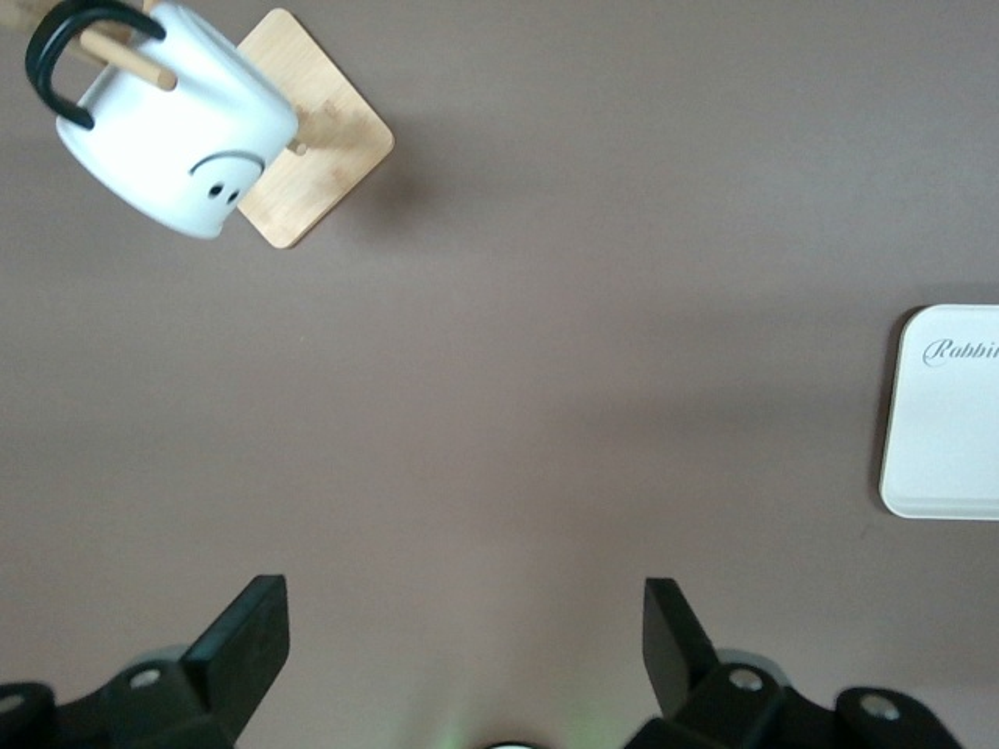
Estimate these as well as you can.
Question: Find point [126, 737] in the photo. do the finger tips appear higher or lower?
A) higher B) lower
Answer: A) higher

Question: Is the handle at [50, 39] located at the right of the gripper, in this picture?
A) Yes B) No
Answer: B) No

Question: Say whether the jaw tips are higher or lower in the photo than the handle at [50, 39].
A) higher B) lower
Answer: B) lower

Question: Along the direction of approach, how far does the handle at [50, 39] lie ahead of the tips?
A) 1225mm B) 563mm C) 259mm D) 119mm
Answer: D) 119mm

